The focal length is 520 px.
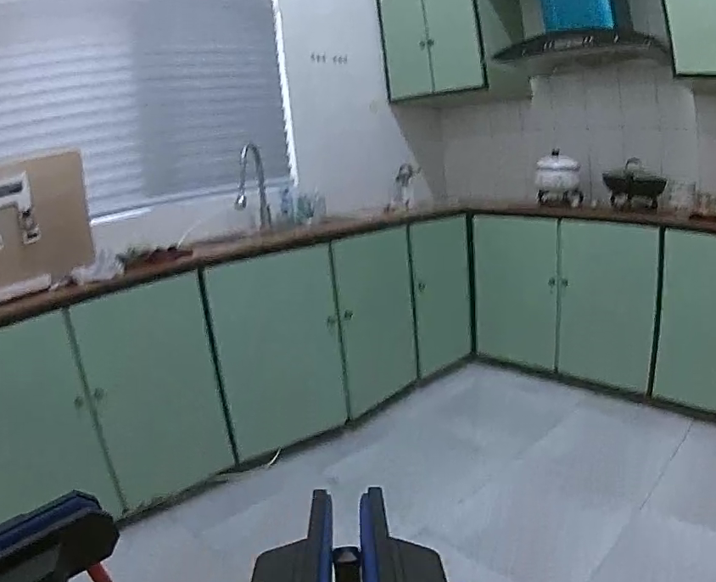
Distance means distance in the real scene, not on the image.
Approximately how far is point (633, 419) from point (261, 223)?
1718 millimetres

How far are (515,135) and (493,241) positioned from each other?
762 millimetres

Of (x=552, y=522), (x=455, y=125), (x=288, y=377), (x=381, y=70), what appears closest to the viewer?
(x=552, y=522)

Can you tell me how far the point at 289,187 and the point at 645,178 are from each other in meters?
1.577

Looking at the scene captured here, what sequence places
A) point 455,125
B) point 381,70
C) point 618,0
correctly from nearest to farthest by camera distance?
point 618,0, point 381,70, point 455,125

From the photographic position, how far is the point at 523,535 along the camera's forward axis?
1.273 meters

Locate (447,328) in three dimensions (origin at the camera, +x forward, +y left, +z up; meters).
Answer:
(2.395, -0.416, -0.171)

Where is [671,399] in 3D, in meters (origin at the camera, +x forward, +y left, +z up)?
(1.824, -1.290, -0.396)

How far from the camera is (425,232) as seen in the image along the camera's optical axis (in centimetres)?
223.0

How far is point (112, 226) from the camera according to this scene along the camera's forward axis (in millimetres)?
1829

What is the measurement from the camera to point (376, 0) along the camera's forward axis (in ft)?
8.566

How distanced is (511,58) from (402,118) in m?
0.828

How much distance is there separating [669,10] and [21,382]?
2527mm

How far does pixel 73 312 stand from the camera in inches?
50.36

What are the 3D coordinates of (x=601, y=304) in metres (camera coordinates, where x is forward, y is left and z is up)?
(2.014, -1.014, -0.028)

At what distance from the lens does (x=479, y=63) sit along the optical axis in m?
2.273

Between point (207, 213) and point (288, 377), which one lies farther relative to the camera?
point (207, 213)

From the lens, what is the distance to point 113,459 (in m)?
1.379

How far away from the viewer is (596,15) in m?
1.910

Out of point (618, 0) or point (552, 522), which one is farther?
point (618, 0)

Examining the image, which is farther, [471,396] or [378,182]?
[378,182]

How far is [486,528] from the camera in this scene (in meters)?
1.319

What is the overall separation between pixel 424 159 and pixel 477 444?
1.783 meters
